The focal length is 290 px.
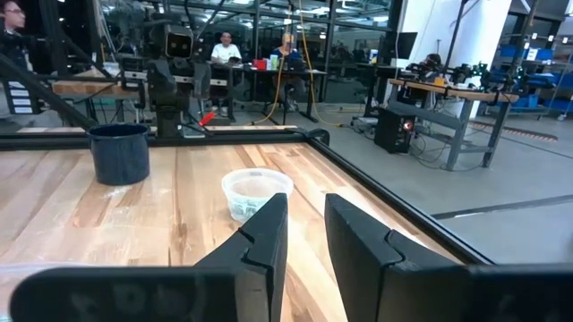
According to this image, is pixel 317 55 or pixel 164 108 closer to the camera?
pixel 164 108

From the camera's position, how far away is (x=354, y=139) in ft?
11.910

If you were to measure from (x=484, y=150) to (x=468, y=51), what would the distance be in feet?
5.275

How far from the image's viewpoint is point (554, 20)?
4.604 meters

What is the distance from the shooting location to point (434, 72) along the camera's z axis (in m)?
3.042

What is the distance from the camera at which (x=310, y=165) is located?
0.655m

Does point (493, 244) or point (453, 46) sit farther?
point (453, 46)

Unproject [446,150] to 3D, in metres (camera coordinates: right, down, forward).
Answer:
(1.884, -0.103, 3.399)

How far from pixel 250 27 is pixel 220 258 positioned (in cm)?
438.5

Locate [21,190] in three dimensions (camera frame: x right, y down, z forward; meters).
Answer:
(-0.417, 0.049, 0.460)

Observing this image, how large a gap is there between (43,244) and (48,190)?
0.512 feet

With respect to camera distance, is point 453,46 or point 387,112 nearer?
point 387,112

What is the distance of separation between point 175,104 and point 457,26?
431.1 centimetres

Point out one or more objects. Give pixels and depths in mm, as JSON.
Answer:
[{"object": "black mug", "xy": [121, 152], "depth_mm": 479}]

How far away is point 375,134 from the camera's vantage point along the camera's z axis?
349.0cm

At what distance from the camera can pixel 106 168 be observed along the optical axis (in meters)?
0.483

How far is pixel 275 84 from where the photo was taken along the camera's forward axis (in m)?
3.716

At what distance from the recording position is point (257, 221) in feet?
0.269
